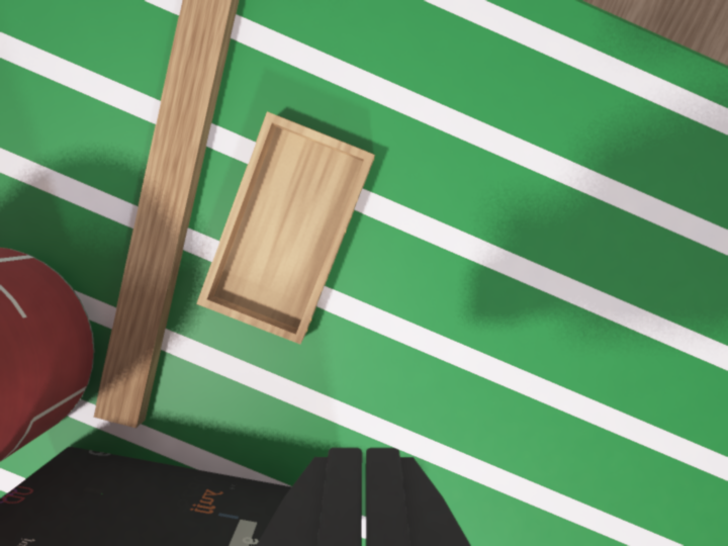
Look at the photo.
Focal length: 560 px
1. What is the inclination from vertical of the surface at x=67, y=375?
0°
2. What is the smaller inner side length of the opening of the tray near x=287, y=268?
34 millimeters
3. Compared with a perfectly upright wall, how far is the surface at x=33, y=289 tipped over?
0°
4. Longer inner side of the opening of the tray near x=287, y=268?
66 millimeters
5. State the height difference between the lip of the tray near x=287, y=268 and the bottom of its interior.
9 millimeters
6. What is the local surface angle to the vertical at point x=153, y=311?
90°
